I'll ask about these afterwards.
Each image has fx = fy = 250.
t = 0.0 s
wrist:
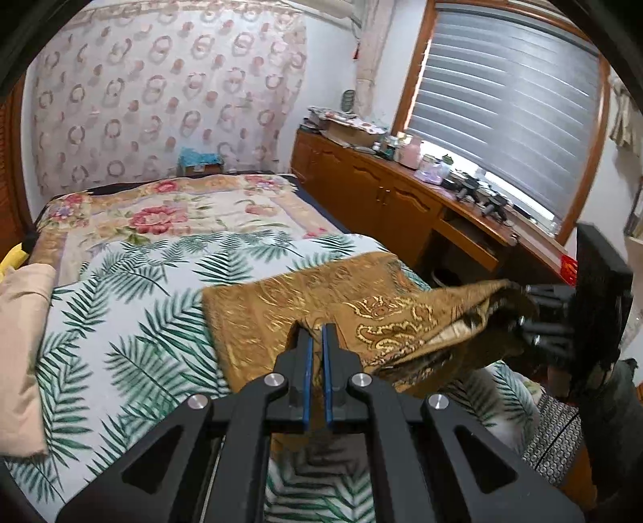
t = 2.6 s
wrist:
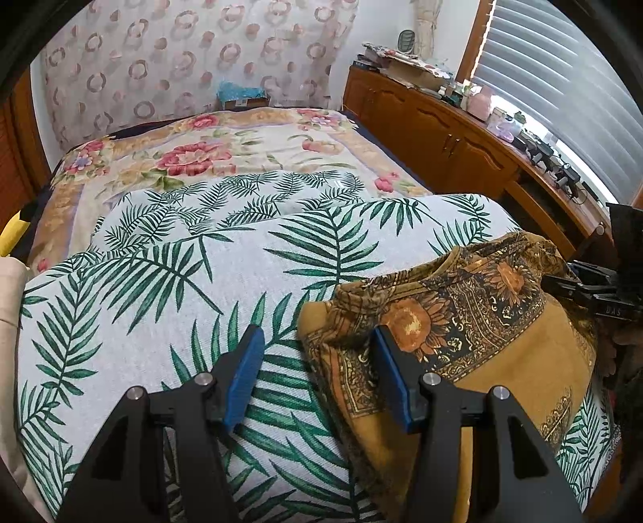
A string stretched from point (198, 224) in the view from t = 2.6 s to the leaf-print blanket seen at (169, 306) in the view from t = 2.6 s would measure 42 centimeters.
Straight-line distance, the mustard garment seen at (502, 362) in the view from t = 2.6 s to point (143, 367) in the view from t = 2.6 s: 21 centimeters.
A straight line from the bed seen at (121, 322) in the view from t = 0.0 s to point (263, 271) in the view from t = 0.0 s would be 21 centimeters long.
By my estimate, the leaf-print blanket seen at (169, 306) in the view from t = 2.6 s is 12 centimeters from the camera.
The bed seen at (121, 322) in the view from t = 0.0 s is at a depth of 21 centimeters.
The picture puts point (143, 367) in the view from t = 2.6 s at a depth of 10 centimeters.
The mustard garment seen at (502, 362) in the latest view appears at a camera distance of 11 centimeters.
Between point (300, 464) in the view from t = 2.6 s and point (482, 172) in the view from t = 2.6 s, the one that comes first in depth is point (300, 464) in the view from t = 2.6 s.
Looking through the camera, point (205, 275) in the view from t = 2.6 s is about 14 centimeters away.
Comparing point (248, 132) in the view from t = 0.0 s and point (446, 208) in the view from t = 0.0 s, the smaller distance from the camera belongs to point (446, 208) in the view from t = 0.0 s.
